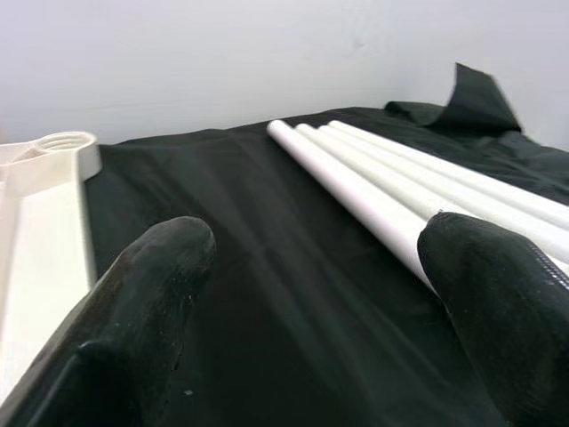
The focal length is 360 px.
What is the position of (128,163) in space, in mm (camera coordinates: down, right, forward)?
(-56, -175, 395)

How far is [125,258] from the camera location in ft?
0.232

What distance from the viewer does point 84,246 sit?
0.257 m

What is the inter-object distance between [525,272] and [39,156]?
410mm

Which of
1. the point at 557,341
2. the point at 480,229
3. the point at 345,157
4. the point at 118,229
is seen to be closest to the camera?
the point at 557,341

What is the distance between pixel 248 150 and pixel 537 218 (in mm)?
310

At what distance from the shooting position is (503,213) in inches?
11.61

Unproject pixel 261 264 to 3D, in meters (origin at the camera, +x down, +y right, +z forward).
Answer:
(0.036, -0.017, 0.254)

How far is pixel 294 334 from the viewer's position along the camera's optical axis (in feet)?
0.666

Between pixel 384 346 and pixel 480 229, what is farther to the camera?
pixel 384 346

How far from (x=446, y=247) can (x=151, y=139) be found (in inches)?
17.76

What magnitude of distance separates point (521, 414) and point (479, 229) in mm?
35

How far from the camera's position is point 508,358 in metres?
0.065

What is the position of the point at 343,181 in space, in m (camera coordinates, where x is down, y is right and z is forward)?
(-0.031, 0.055, 0.342)

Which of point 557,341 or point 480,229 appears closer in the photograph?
point 557,341

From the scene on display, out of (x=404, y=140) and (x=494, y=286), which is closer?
(x=494, y=286)

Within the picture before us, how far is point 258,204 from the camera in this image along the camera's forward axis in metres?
0.330

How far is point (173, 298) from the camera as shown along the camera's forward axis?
0.232 feet

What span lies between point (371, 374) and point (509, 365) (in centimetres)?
13.1

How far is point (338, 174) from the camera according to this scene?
352 mm

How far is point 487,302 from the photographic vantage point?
71 millimetres

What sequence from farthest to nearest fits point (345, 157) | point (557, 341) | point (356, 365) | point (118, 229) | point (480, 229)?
point (345, 157), point (118, 229), point (356, 365), point (480, 229), point (557, 341)

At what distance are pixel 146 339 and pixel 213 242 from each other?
3.9cm
